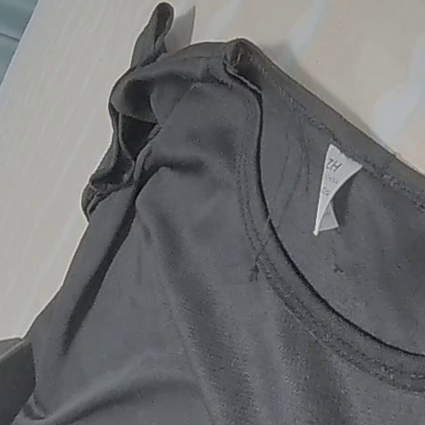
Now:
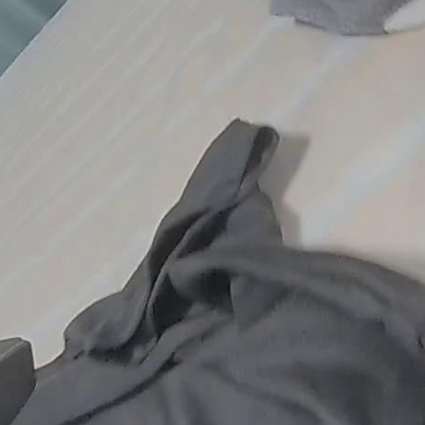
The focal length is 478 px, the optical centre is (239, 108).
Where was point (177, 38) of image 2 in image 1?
out of view
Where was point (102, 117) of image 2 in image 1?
[76, 78]
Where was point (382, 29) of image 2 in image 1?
out of view
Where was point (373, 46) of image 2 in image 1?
out of view
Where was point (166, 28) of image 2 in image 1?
out of view
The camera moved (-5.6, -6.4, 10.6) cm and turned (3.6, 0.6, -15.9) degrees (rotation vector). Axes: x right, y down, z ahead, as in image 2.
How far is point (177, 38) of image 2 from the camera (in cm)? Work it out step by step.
Match in image 1: out of view, so can't triangulate
Depth by eye ≈ 43.2 cm
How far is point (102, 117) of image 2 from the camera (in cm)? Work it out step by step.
Match in image 1: (76, 78)
Lens distortion: too large to triangulate
Depth by eye ≈ 45.4 cm
